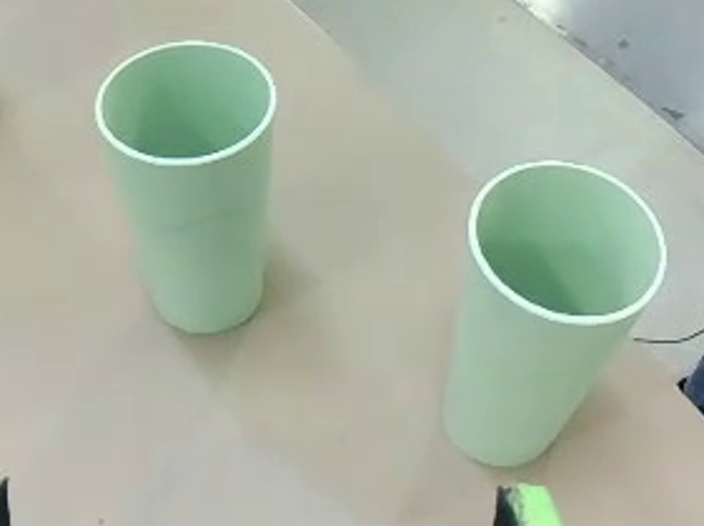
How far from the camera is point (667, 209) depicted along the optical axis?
6.245 ft

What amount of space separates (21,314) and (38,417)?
75mm

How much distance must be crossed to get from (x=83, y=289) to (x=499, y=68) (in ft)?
5.761

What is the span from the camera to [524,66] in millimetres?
2160

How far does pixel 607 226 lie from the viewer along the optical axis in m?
0.413

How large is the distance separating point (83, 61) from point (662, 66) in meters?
1.863

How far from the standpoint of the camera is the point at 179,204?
0.425 m

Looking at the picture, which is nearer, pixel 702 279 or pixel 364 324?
pixel 364 324

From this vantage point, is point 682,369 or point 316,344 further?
point 682,369

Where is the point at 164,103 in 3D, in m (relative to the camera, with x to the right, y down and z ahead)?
(-0.100, -0.086, 0.472)

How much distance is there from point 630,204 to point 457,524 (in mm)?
194

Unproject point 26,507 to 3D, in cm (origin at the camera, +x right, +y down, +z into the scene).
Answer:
(-17.6, 13.7, 46.0)

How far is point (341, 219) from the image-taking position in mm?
597

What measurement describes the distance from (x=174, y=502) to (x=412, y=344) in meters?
0.170

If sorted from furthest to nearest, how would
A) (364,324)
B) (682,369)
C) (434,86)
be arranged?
(434,86)
(682,369)
(364,324)

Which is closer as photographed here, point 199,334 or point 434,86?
point 199,334

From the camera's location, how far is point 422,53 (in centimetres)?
216.5

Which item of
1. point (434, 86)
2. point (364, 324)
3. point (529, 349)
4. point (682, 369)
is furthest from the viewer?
point (434, 86)

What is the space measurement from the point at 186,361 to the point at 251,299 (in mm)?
54

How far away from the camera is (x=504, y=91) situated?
210.2cm

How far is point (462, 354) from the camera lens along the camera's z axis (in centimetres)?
43.8

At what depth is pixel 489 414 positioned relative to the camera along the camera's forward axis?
450mm

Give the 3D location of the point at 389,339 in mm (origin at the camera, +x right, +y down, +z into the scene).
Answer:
(23, 46, 541)
